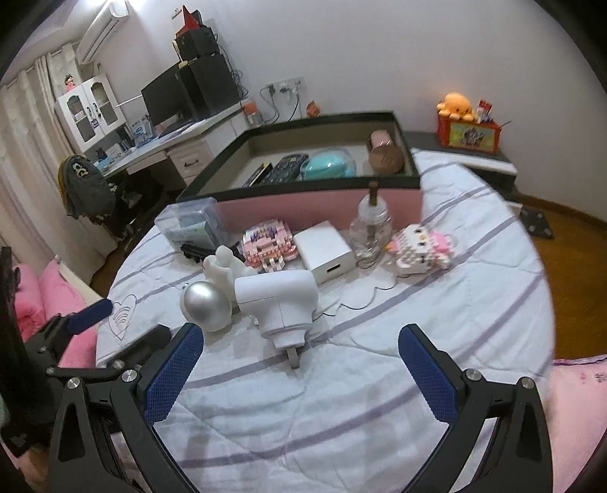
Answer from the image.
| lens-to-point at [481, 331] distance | 125 millimetres. |
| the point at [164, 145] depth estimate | 1026 millimetres. |
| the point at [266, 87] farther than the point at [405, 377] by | 999 millimetres. |
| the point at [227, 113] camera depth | 1056 millimetres. |
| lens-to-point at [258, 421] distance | 130 millimetres. |
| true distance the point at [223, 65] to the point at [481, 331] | 1557 millimetres. |
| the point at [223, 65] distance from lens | 955 millimetres. |
